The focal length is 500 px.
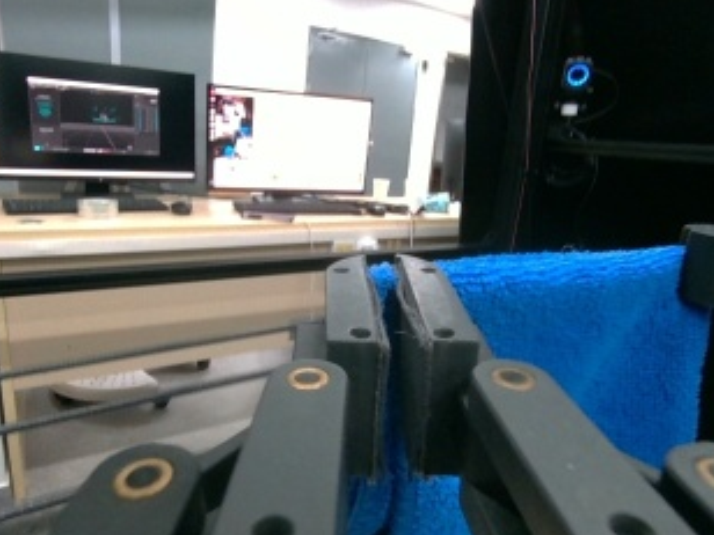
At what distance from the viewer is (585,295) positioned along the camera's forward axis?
0.527 feet

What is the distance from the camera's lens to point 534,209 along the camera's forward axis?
1.567 metres

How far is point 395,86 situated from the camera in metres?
5.001

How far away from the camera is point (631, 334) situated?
0.175 metres

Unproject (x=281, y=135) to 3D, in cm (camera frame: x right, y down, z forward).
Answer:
(-27.0, -47.1, 178.6)

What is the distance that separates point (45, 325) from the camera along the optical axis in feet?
4.023

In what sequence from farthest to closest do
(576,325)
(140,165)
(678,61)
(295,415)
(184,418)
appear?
(184,418)
(140,165)
(678,61)
(576,325)
(295,415)

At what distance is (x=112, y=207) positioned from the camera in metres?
1.332

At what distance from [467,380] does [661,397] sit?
5.51 inches

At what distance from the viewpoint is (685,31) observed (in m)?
1.263

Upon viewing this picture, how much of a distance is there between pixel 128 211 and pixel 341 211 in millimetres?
697

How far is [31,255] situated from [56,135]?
0.510 m

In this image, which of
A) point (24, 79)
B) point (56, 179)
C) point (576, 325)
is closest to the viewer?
point (576, 325)

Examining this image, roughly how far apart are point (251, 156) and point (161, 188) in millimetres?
334

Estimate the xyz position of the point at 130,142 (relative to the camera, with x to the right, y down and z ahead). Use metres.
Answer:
(-0.725, -0.402, 1.574)

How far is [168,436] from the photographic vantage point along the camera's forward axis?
1.619 metres

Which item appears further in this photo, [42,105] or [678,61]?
[42,105]

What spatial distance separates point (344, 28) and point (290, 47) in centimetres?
57.0

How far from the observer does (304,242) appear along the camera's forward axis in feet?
5.035

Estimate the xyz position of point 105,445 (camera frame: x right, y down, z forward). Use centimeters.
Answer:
(-79.7, 56.5, 154.0)

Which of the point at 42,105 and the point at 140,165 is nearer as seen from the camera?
the point at 42,105

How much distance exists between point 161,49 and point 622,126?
4.972 ft

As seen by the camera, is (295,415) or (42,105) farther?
(42,105)
